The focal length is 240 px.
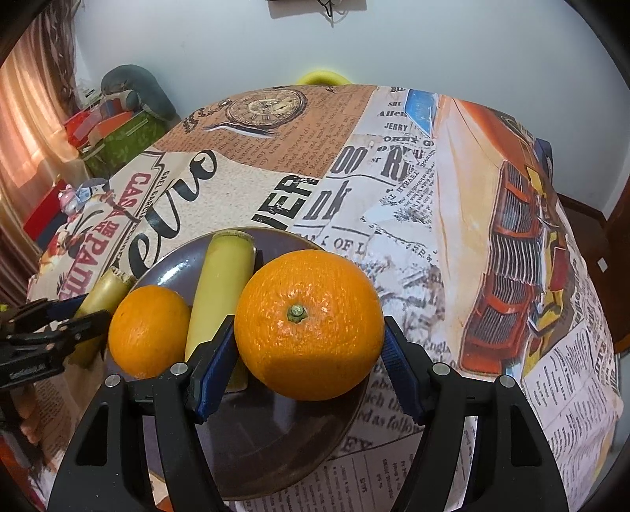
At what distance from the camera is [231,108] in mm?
332

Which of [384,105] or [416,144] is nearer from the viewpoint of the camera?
[416,144]

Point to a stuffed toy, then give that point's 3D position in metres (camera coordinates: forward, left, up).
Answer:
[130,102], at (0.870, 0.992, 0.887)

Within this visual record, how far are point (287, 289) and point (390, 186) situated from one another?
0.560ft

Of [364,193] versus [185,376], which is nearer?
[185,376]

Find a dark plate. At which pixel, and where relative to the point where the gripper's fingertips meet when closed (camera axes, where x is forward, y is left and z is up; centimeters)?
[276, 433], offset (-2.5, 1.8, -5.4)

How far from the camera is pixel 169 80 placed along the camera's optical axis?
36.48 inches

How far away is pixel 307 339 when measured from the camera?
8.8 centimetres

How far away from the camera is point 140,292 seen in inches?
4.91

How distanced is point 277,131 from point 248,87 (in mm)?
985

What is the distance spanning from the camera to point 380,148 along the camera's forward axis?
0.254 m

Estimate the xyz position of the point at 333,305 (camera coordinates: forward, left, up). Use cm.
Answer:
(9.2, -1.0, -1.7)

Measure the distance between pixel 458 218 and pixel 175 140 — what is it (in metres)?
0.420

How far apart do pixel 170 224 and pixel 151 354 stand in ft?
0.533

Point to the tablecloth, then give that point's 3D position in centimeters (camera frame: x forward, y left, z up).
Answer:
[394, 185], at (21.7, -8.4, 7.3)

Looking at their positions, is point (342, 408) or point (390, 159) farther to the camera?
point (390, 159)

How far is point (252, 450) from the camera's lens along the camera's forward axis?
0.324 ft

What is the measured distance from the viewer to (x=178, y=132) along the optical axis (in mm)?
339

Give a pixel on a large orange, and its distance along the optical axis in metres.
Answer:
[309,324], 0.089 metres

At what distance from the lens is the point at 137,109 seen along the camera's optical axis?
94.3cm

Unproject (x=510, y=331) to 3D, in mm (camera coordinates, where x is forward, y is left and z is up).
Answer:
(116, -136, -47)
